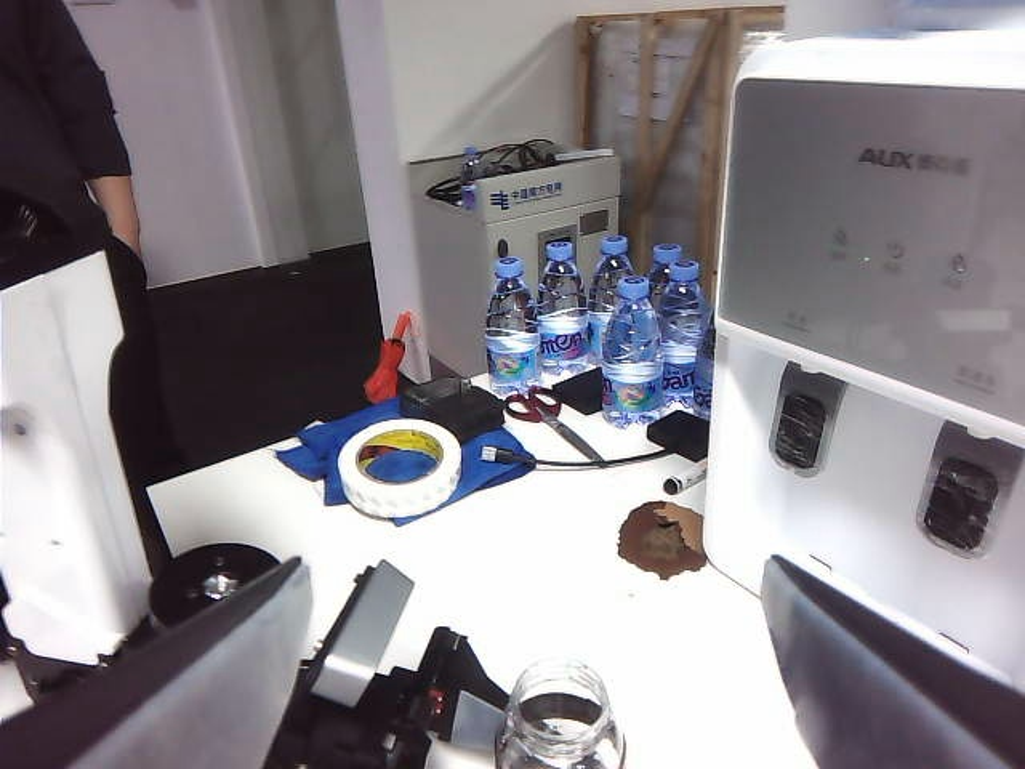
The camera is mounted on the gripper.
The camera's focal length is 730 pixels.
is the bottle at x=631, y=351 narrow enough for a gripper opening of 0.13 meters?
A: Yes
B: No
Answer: A
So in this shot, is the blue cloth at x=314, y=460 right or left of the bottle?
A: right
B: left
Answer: B
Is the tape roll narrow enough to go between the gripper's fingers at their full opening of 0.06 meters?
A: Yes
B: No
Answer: B
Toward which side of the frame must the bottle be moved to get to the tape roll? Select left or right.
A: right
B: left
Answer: B
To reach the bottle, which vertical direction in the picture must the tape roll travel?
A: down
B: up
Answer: B
